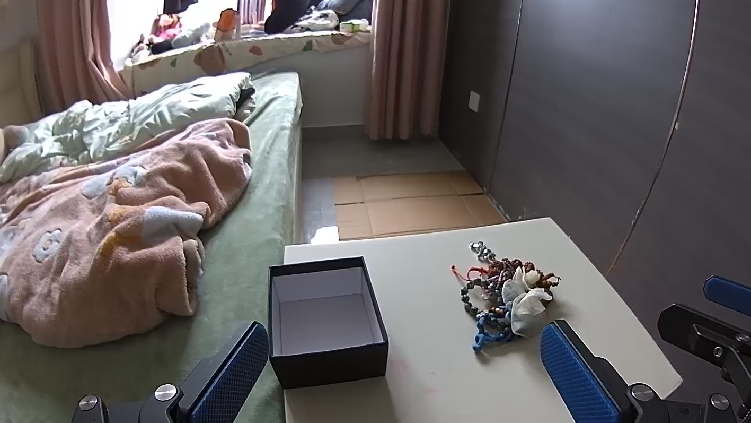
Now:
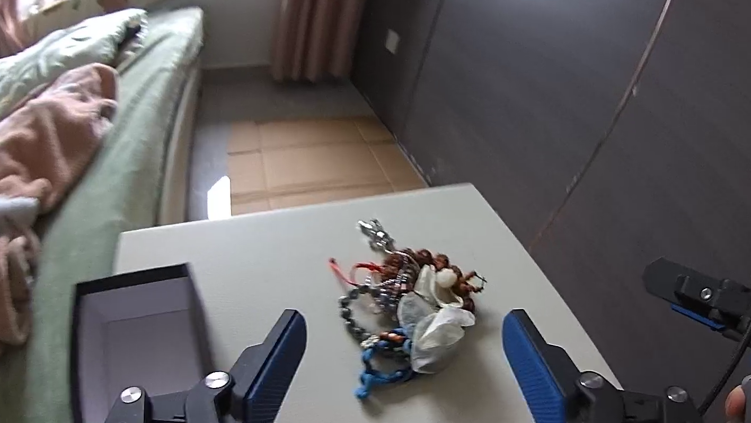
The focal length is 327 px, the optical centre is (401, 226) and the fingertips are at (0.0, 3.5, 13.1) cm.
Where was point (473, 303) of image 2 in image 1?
[551, 292]
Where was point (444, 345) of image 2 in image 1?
[532, 314]
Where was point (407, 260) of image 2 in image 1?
[506, 265]
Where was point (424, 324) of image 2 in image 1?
[518, 299]
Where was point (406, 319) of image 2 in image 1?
[507, 296]
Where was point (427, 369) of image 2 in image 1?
[521, 332]
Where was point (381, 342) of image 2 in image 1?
[490, 314]
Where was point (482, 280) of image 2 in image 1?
[558, 278]
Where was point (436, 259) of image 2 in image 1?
[525, 265]
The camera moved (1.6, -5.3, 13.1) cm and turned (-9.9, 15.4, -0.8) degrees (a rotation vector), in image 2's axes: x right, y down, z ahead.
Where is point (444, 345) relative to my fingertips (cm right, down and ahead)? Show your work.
In image 1: (532, 314)
Lens distortion: small
Without the rotation = (532, 314) rotated by (9.9, -15.4, 0.8) degrees = (435, 253)
Shift in y = 253 - 345 = -92 px
Pixels from centre = 253 - 226 = 27 px
Depth = (focal length * move down - pixels from centre * move ahead) / shift = (327 * (-5.3) - 27 * 13.1) / (-92) = (-1733.1 - 353.7) / (-92) = -2086.8 / (-92) = 22.7 cm
Right of the camera: about 3.1 cm
Down from the camera: about 8.6 cm
Offset = (right, down, depth) - fingertips = (3.1, 8.6, 22.7) - (0.0, 3.5, 13.1) = (3.1, 5.1, 9.6) cm
Between the fingers? no
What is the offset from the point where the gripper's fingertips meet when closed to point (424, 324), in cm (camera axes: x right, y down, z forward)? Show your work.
In image 1: (518, 299)
Lens distortion: small
Without the rotation = (518, 299) rotated by (9.9, -15.4, 0.8) degrees = (423, 240)
Shift in y = 240 - 324 = -84 px
Pixels from centre = 240 - 226 = 14 px
Depth = (focal length * move down - pixels from centre * move ahead) / shift = (327 * (-5.3) - 14 * 13.1) / (-84) = (-1733.1 - 183.4) / (-84) = -1916.5 / (-84) = 22.8 cm
Right of the camera: about 1.6 cm
Down from the camera: about 7.0 cm
Offset = (right, down, depth) - fingertips = (1.6, 7.0, 22.8) - (0.0, 3.5, 13.1) = (1.6, 3.5, 9.7) cm
Between the fingers? no
